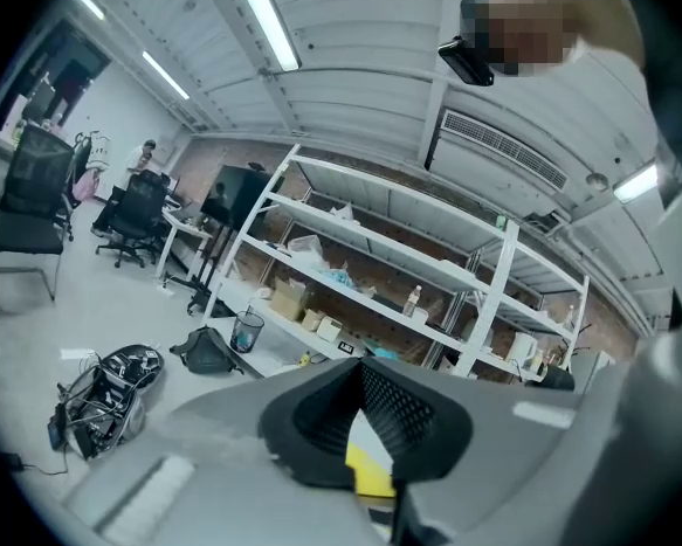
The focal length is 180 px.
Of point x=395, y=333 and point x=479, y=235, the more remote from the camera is point x=395, y=333.
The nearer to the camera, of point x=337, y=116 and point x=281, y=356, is point x=281, y=356.
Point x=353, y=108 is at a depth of 5.0 feet.
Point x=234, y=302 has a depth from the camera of 6.5 feet.
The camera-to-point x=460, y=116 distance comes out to 3.0 feet.
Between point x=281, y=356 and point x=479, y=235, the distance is 6.2 feet.
